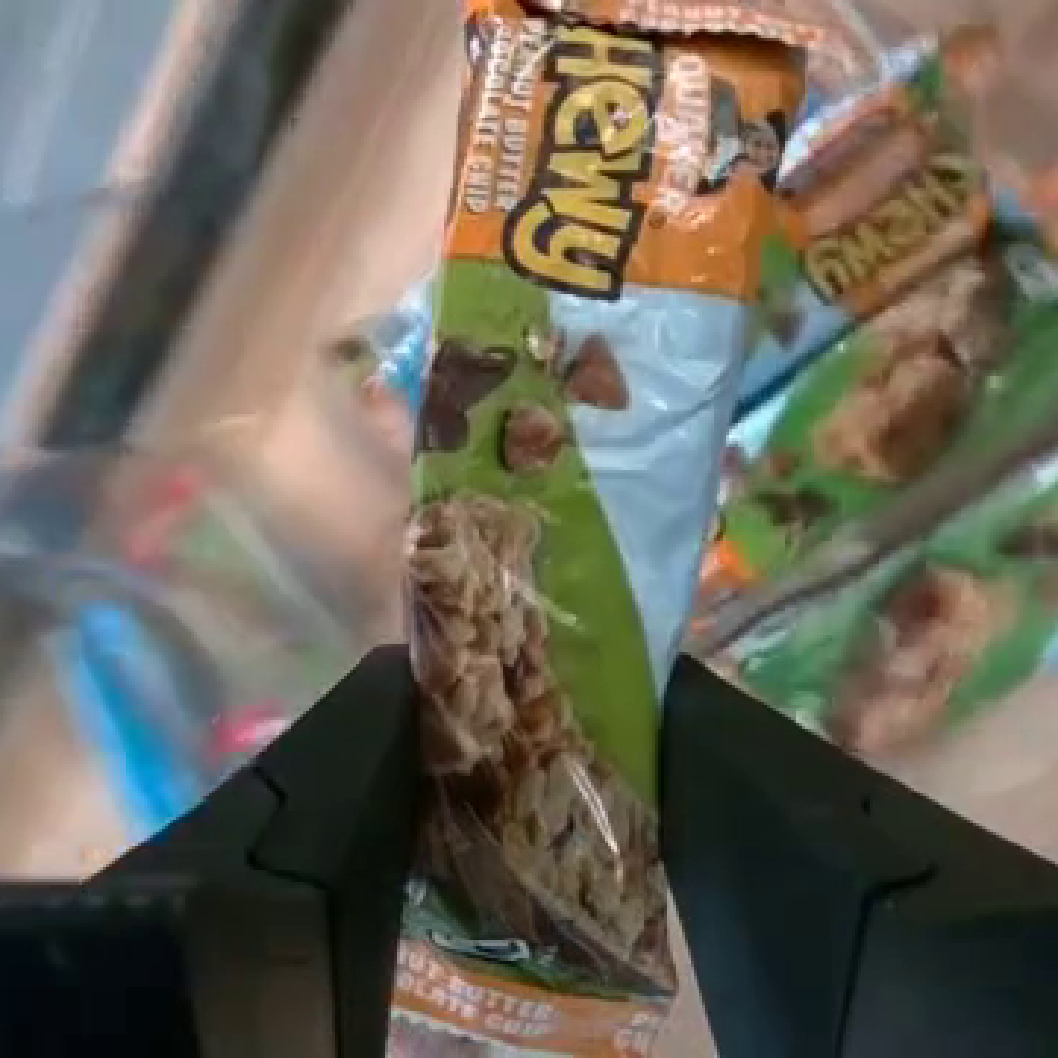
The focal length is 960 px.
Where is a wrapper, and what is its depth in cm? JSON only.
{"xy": [636, 98], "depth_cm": 9.7}
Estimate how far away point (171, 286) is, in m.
0.27
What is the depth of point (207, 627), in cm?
29.7
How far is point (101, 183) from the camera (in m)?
0.27
